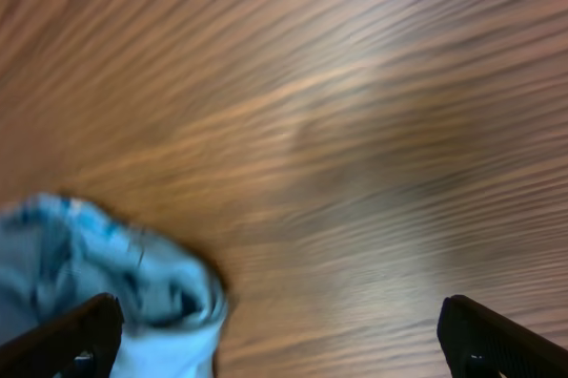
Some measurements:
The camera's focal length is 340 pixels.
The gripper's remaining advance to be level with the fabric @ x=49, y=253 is 140 millimeters.
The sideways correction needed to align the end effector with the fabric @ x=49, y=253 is 176 millimeters left.
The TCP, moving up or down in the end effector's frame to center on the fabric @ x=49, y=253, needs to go 81 millimeters down.
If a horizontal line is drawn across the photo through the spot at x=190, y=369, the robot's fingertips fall above it.
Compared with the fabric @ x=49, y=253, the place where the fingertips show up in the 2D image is lower.
